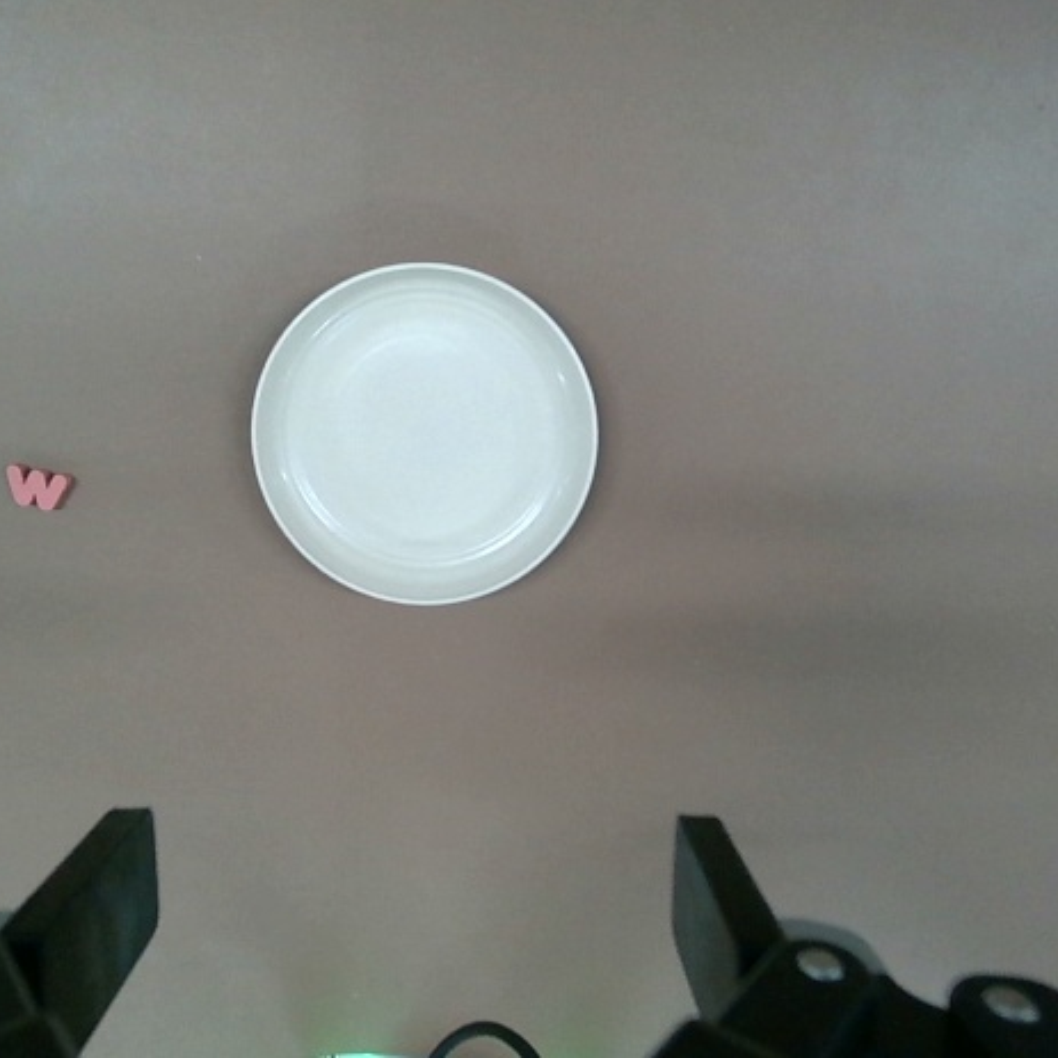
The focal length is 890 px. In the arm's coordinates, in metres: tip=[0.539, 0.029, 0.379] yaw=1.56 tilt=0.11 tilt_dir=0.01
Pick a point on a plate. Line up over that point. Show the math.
Plate: pixel (421, 412)
Where the gripper would land: (454, 468)
Error right in the picture ~ -0.019 m
Error up in the picture ~ 0.035 m
Picture right, in the arm's axes = (cos(yaw), sin(yaw)) = (cos(1.56), sin(1.56)) = (0.011, 1.000)
Picture up, in the arm's axes = (-sin(yaw), cos(yaw)) = (-1.000, 0.011)
Move = error right * picture right + error up * picture up = -0.019 * (0.011, 1.000) + 0.035 * (-1.000, 0.011) = (-0.035, -0.019) m
New position = tip + move = (0.539, 0.029) + (-0.035, -0.019) = (0.504, 0.010) m
Distance to move = sqrt((-0.035)**2 + (-0.019)**2) = 0.040 m
Lined up before the move (within 0.02 m)? 0.040 >= 0.02, so no
